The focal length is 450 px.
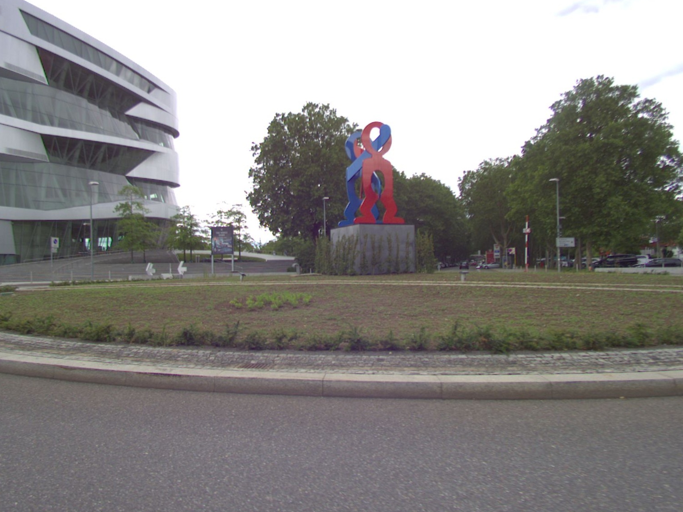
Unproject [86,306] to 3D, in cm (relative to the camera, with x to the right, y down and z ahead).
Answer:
(-677, 129, 1141)

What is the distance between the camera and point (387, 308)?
9.92 m

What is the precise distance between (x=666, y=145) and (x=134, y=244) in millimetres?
71445

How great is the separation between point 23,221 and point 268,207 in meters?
46.8

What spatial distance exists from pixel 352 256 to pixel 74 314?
1226 centimetres

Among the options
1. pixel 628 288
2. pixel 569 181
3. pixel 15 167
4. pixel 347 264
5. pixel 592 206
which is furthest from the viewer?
pixel 15 167

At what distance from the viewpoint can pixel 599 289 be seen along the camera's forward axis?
41.6 ft

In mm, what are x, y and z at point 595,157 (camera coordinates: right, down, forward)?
(25911, -9869, 49194)

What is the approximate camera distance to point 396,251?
21.7m

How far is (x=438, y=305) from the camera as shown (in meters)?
10.0

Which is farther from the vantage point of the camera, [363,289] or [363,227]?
[363,227]

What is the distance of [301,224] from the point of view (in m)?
60.0

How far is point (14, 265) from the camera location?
241 ft

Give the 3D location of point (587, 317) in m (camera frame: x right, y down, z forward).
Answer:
(4.27, 1.05, 8.34)

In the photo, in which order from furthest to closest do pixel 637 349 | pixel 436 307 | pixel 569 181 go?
pixel 569 181, pixel 436 307, pixel 637 349

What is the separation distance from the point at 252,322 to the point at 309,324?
118cm

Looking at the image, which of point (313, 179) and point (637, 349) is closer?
point (637, 349)

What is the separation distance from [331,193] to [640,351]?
52.8 metres

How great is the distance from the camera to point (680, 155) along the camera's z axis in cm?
5319

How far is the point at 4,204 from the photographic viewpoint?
71018mm

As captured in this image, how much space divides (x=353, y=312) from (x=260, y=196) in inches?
2129

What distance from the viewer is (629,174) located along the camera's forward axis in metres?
50.4

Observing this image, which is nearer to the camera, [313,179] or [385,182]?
[385,182]
